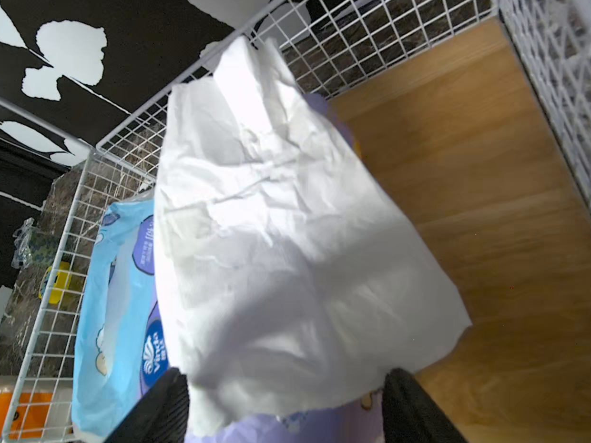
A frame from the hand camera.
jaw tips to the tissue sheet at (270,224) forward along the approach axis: 3 cm
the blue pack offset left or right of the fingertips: 10 cm left
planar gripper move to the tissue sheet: 0 cm left, then 3 cm up
